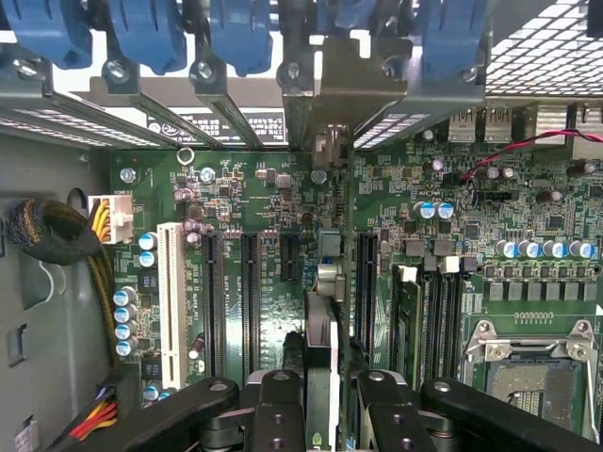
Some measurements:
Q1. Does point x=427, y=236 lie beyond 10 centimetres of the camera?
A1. Yes.

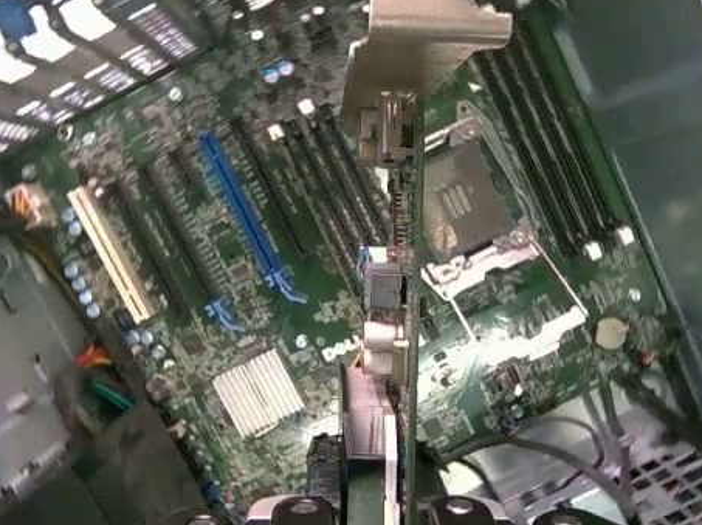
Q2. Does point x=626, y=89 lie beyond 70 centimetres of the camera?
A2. No.

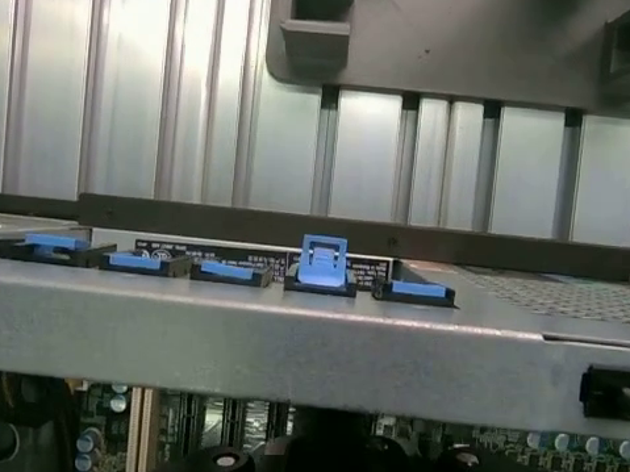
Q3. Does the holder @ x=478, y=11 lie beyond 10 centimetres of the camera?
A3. Yes.

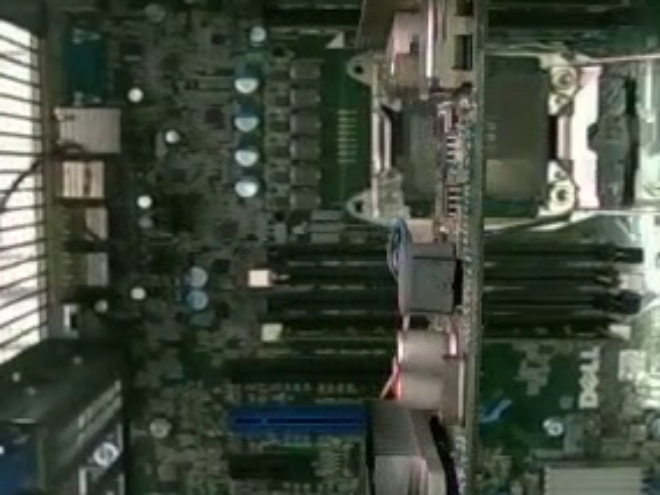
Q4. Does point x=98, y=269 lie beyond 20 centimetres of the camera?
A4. Yes.

